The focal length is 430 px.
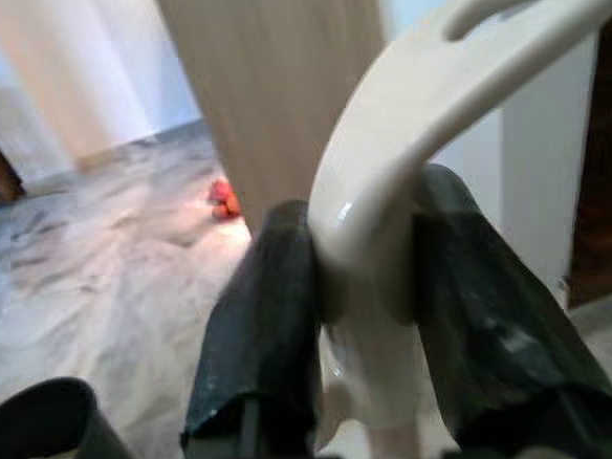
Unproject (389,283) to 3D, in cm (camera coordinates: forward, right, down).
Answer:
(7.3, 1.4, 0.9)

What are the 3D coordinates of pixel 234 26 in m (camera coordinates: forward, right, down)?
(0.880, -0.149, -0.424)

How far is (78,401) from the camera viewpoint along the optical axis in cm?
85.7

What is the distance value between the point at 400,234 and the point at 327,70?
95.5 centimetres

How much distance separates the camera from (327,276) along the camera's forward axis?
0.249 ft

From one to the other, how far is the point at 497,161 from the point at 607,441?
26.99 inches

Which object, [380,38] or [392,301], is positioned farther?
[380,38]

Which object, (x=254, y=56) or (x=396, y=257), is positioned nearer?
(x=396, y=257)

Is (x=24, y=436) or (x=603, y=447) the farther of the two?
(x=24, y=436)

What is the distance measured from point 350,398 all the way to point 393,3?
0.91 metres

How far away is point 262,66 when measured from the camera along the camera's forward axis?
0.93 m

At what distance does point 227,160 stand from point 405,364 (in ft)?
3.21

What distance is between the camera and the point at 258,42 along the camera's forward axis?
901mm

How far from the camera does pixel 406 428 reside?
0.11 meters

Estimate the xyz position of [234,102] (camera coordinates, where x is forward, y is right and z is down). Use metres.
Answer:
(0.955, -0.161, -0.287)

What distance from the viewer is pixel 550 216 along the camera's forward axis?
0.75m

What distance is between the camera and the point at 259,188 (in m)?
1.08

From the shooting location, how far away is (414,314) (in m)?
0.08

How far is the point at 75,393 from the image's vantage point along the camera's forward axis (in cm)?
84.8

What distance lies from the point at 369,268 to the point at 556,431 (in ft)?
0.16

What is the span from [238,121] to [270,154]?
114mm
